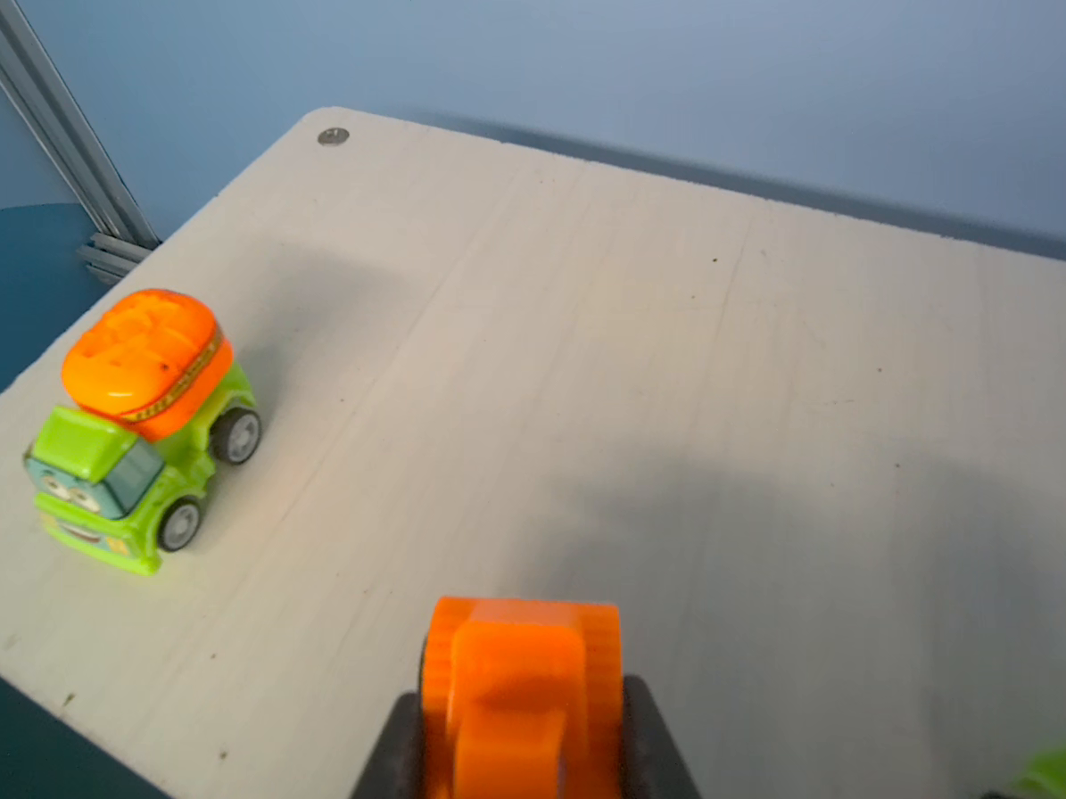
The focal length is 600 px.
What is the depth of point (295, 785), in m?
0.105
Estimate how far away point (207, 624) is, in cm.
12.3
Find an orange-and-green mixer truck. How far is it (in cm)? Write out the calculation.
Pixel: (127, 456)
Edge pixels: (61, 541), (217, 323)
Span in the image = √((217 − 61)² + (541 − 323)²) = 268 px
Actual span ≈ 5.3 cm
Distance = focal length × actual span ÷ span in the image = 600 × 5.3 ÷ 268 = 11.9 cm
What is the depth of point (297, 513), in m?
0.136
